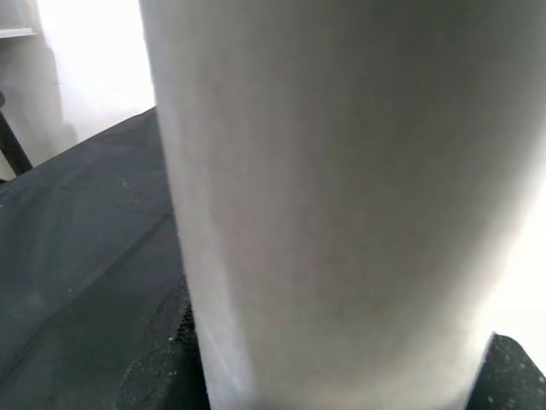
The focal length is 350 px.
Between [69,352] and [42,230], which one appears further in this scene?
[42,230]

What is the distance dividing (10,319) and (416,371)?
0.728ft

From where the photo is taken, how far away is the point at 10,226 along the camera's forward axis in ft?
0.840

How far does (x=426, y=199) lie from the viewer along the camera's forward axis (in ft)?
0.153

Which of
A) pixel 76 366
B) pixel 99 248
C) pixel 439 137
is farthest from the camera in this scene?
pixel 99 248

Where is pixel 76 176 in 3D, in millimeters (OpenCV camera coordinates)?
(-180, -23, 314)

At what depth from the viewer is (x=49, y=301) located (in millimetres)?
204

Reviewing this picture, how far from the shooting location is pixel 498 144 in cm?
4.5

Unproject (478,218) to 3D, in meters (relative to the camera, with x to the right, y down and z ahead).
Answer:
(0.029, 0.002, 0.049)

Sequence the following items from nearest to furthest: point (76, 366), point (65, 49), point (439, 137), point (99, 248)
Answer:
point (439, 137) → point (76, 366) → point (99, 248) → point (65, 49)

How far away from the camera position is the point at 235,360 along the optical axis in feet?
0.204

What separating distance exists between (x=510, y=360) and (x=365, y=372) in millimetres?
30

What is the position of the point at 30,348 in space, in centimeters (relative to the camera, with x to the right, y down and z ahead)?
(-12.7, 7.7, 18.0)

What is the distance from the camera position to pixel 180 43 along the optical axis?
4.6 cm

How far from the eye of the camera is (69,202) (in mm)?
282

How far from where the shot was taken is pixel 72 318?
0.642ft

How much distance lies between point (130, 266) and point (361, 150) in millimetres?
219

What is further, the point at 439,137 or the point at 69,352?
the point at 69,352

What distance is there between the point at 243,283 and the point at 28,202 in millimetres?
299

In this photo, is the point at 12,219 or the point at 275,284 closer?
the point at 275,284

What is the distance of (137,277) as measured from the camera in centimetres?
22.1

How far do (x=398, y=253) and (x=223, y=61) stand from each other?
0.036 meters

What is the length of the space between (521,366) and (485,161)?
4.5cm
